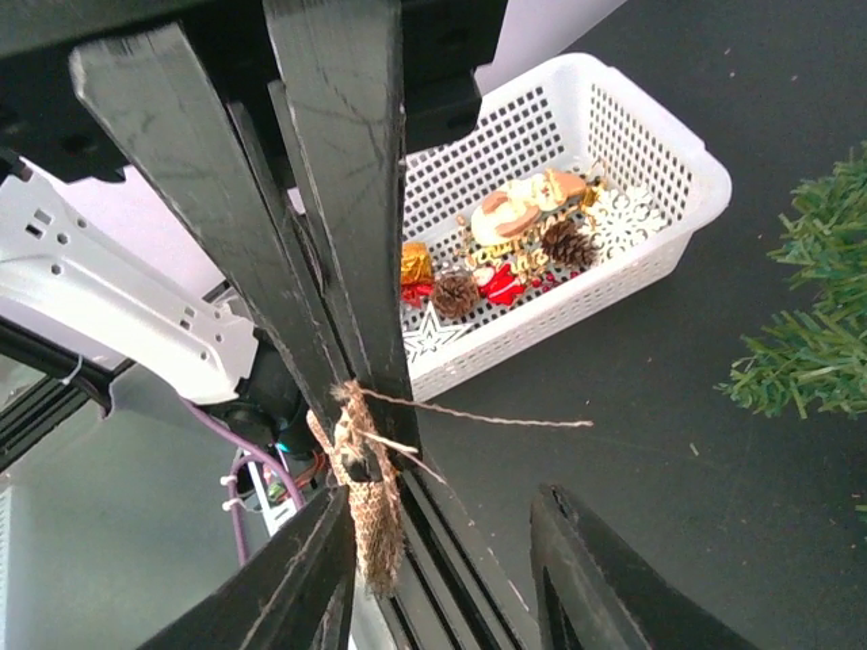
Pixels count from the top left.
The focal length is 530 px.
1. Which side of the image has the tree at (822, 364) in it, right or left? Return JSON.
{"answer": "right"}
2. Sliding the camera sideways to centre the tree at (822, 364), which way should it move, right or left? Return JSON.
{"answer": "right"}
